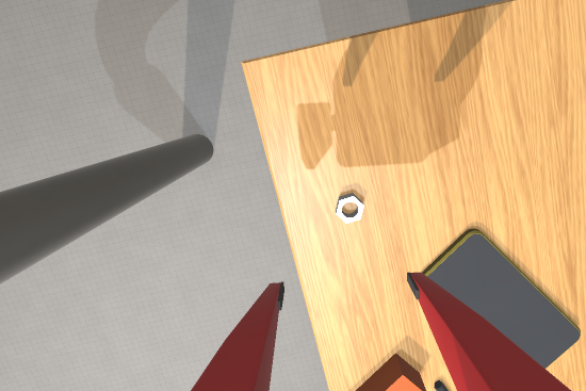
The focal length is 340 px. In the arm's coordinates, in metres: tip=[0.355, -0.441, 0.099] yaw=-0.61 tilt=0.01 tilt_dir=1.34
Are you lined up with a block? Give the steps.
Block: at (387, 389)
Where the gripper would land: (333, 206)
Error right in the picture ≈ 0.034 m
Error up in the picture ≈ -0.147 m
Picture right, in the arm's axes = (cos(yaw), sin(yaw)) = (cos(-0.61), sin(-0.61)) = (0.820, -0.573)
Picture up, in the arm's axes = (-sin(yaw), cos(yaw)) = (0.573, 0.820)
Move = error right * picture right + error up * picture up = 0.034 * (0.820, -0.573) + (-0.147) * (0.573, 0.820) = (-0.056, -0.140) m
Goal = tip + move = (0.355, -0.441) + (-0.056, -0.140) = (0.299, -0.581) m
Length of the move = sqrt((-0.056)^2 + (-0.140)^2) = 0.151 m
Lined up (within 0.02 m)? 0.151 >= 0.02, so no
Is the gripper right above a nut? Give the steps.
Nut: at (353, 215)
Where the gripper would land: (333, 206)
Error right in the picture ≈ 0.014 m
Error up in the picture ≈ -0.006 m
Picture right, in the arm's axes = (cos(yaw), sin(yaw)) = (cos(-0.61), sin(-0.61)) = (0.820, -0.573)
Picture up, in the arm's axes = (-sin(yaw), cos(yaw)) = (0.573, 0.820)
Move = error right * picture right + error up * picture up = 0.014 * (0.820, -0.573) + (-0.006) * (0.573, 0.820) = (0.008, -0.013) m
Goal = tip + move = (0.355, -0.441) + (0.008, -0.013) = (0.363, -0.454) m
Length of the move = sqrt(0.008^2 + (-0.013)^2) = 0.015 m
Lined up (within 0.02 m)? 0.015 < 0.02, so yes
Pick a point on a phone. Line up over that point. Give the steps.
Phone: at (503, 296)
Where the gripper would land: (333, 206)
Error right in the picture ≈ 0.135 m
Error up in the picture ≈ -0.084 m
Picture right, in the arm's axes = (cos(yaw), sin(yaw)) = (cos(-0.61), sin(-0.61)) = (0.820, -0.573)
Picture up, in the arm's axes = (-sin(yaw), cos(yaw)) = (0.573, 0.820)
Move = error right * picture right + error up * picture up = 0.135 * (0.820, -0.573) + (-0.084) * (0.573, 0.820) = (0.063, -0.146) m
Goal = tip + move = (0.355, -0.441) + (0.063, -0.146) = (0.418, -0.587) m
Length of the move = sqrt(0.063^2 + (-0.146)^2) = 0.159 m
Lined up to begin with (within 0.02 m)? 0.159 >= 0.02, so no
